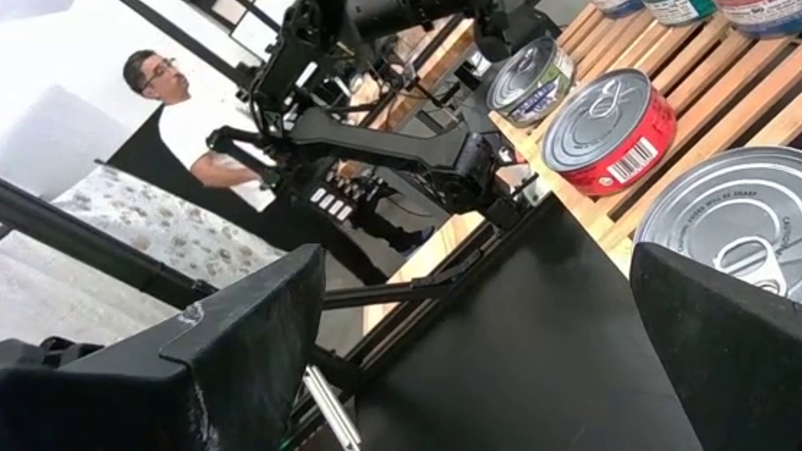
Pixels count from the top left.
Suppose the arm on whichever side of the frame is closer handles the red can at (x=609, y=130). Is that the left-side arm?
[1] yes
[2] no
2

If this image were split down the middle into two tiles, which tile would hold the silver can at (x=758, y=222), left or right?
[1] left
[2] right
2

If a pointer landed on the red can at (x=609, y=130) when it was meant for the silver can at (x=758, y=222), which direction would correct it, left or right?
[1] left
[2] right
2

